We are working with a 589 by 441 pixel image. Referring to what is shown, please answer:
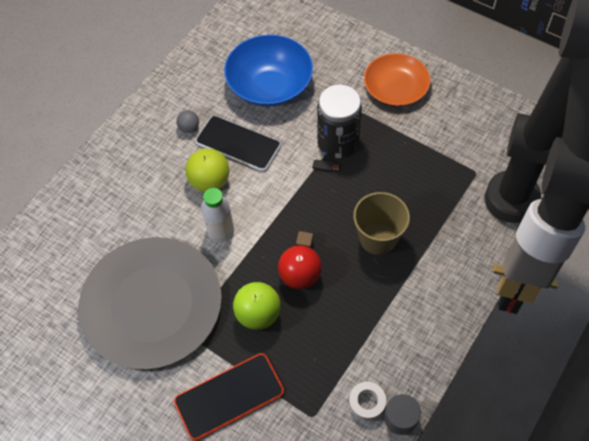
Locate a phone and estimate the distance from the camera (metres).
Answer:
[228, 396], 1.195 metres

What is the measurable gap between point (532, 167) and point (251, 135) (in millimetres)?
512

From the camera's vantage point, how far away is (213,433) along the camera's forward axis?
1.176m

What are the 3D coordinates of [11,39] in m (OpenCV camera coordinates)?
(-0.892, -0.570, 2.421)

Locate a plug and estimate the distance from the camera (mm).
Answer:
(325,165), 1399 mm

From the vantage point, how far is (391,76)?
4.925 feet

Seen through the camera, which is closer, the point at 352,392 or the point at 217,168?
the point at 352,392

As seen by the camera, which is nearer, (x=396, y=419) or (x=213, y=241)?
(x=396, y=419)

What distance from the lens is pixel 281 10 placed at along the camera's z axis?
62.95 inches

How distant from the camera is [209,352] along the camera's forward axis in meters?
1.240

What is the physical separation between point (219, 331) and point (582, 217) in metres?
0.602

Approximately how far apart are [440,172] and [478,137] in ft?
0.356

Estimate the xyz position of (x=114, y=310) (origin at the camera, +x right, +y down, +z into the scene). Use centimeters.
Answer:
(-29.9, 14.9, 127.5)

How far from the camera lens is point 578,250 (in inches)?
79.25

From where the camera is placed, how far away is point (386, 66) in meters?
1.508

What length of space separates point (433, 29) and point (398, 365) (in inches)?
57.59

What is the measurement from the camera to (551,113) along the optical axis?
40.52 inches

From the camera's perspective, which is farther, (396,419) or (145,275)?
(145,275)

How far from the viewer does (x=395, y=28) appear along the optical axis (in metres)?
2.405
